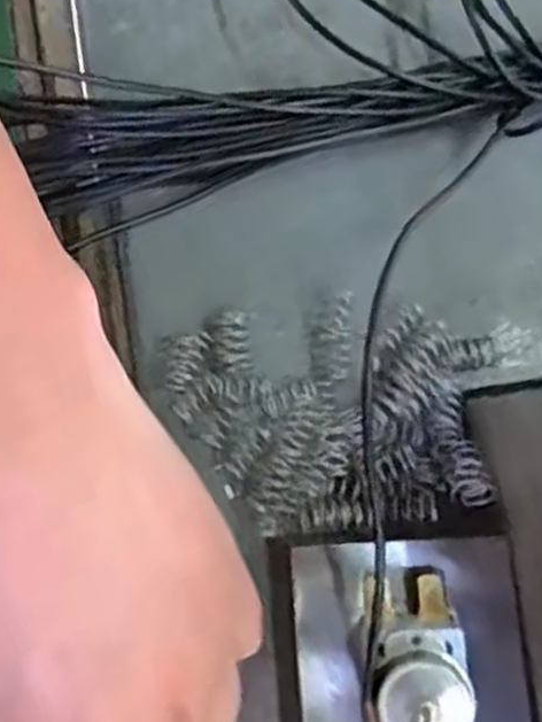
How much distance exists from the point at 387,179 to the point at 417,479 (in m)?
0.098

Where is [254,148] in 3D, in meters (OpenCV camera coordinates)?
(-0.005, -0.072, 0.288)

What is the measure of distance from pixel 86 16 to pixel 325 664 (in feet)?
0.736

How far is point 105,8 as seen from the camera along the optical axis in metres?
0.292

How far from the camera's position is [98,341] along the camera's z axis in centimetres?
19.5

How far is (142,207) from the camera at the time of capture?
11.28 inches

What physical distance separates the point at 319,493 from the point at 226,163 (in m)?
0.111

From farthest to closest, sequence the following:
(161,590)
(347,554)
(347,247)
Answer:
(347,247), (347,554), (161,590)

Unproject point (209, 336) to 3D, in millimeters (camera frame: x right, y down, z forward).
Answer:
(-20, -8, 284)

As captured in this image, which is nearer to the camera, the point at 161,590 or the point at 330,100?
the point at 161,590

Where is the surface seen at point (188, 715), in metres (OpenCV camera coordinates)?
(-0.019, 0.078, 0.206)

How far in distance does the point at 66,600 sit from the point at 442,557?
12.8cm

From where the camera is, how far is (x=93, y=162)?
0.277m

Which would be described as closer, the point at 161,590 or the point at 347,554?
the point at 161,590

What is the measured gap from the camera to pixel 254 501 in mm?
284

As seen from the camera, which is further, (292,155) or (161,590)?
(292,155)

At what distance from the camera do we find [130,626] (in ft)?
0.621

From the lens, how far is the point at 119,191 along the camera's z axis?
11.12 inches

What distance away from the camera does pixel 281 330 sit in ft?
0.964

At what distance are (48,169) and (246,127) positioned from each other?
0.067m

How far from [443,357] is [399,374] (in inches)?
0.64

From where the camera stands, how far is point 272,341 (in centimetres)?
29.2

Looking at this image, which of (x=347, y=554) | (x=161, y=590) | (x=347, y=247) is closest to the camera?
(x=161, y=590)
